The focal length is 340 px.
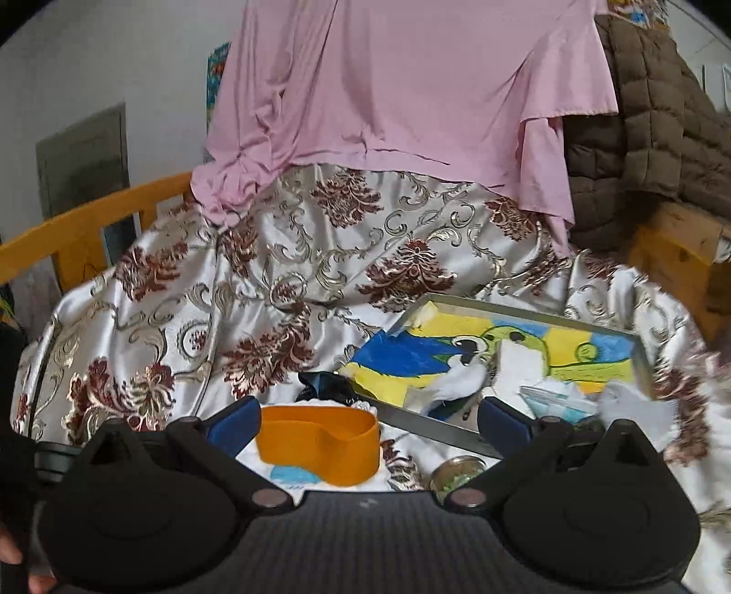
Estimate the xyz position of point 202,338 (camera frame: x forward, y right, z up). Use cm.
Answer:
(39.7, -21.4, -2.7)

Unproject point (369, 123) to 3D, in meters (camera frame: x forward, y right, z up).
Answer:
(0.879, -0.001, 0.568)

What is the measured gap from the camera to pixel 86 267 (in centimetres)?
46.9

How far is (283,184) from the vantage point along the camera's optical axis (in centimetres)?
74.9

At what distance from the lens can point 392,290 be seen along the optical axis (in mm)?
564

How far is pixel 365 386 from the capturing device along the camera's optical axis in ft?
1.14

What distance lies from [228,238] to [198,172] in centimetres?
34.6

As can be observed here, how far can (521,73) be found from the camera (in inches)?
29.47

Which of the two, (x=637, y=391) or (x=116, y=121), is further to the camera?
(x=116, y=121)

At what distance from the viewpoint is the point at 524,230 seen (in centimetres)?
63.8

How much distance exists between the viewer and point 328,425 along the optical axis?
0.739 ft

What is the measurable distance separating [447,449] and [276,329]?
286 millimetres

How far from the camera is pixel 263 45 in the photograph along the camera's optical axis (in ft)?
2.71

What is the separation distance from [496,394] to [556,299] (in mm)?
400

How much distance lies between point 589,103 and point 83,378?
38.88 inches

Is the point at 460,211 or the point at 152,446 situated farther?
the point at 460,211

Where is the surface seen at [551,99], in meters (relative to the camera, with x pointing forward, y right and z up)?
(0.586, 0.425, 0.510)

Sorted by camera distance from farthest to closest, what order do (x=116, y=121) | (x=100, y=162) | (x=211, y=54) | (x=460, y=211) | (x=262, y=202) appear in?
(x=100, y=162), (x=116, y=121), (x=211, y=54), (x=262, y=202), (x=460, y=211)

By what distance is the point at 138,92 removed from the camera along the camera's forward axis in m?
0.96

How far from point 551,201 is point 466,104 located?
1.467 feet

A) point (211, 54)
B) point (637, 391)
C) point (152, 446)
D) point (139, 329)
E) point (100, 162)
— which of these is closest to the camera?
point (152, 446)

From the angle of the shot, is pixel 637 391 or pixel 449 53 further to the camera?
pixel 449 53

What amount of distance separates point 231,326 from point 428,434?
31.8 centimetres
